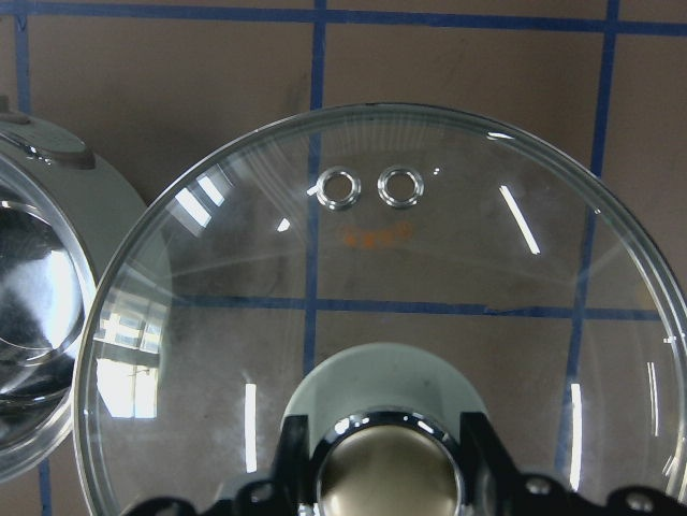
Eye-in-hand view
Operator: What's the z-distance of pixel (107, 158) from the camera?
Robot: About 41.6 cm
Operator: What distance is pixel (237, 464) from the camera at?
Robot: About 25.1 cm
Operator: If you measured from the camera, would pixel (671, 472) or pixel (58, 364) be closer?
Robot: Pixel (671, 472)
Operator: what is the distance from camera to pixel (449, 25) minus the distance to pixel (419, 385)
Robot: About 24.3 cm
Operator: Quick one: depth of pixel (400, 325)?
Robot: About 41.1 cm
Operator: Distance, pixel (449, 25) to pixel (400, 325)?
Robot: About 24.7 cm
